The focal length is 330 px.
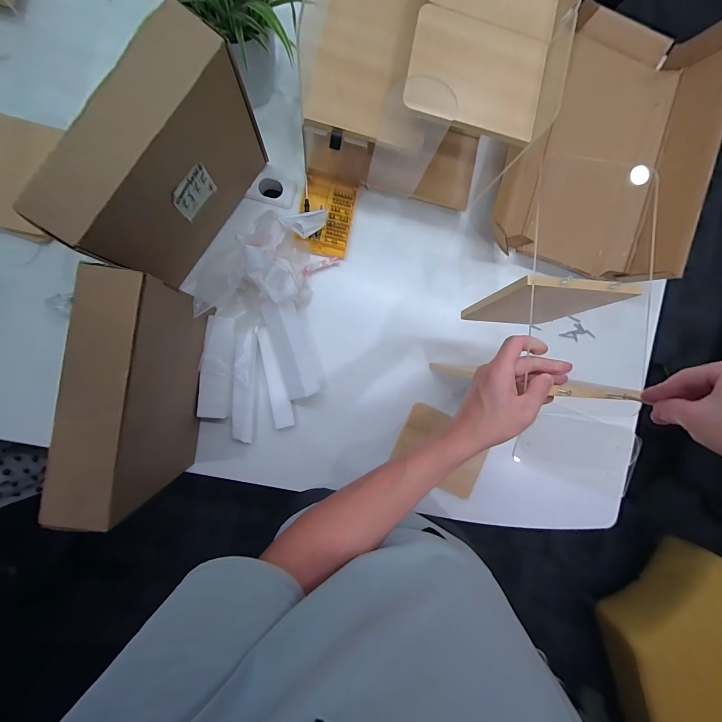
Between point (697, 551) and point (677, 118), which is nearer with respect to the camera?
point (677, 118)

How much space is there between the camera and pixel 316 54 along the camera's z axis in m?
0.542

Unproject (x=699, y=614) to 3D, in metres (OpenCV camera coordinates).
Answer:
(1.258, 0.942, 1.208)

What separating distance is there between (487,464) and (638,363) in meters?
0.434

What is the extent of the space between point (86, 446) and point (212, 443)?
246mm

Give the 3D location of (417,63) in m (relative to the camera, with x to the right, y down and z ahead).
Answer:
(0.078, -0.411, 0.450)

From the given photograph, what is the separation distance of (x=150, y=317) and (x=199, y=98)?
13.10 inches

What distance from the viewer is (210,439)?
69.3 cm

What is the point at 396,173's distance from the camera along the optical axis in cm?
68.3

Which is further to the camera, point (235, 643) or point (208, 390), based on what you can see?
point (208, 390)

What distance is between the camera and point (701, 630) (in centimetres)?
119.9

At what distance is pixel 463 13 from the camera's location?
1.514 ft

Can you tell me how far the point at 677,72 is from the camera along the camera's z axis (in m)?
0.742

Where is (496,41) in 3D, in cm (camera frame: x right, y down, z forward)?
(19.5, -46.0, 46.9)

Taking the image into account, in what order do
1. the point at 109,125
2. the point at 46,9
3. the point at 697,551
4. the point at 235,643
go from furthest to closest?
the point at 697,551
the point at 46,9
the point at 109,125
the point at 235,643

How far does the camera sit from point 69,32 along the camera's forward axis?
61.8 centimetres

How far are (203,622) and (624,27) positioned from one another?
1.282 meters

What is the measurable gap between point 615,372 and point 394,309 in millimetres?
550

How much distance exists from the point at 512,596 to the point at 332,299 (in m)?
1.599

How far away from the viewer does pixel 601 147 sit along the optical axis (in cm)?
80.8

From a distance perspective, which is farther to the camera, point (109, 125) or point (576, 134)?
point (576, 134)

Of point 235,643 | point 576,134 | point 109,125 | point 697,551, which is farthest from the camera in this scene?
point 697,551

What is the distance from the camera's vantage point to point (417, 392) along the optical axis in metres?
0.740
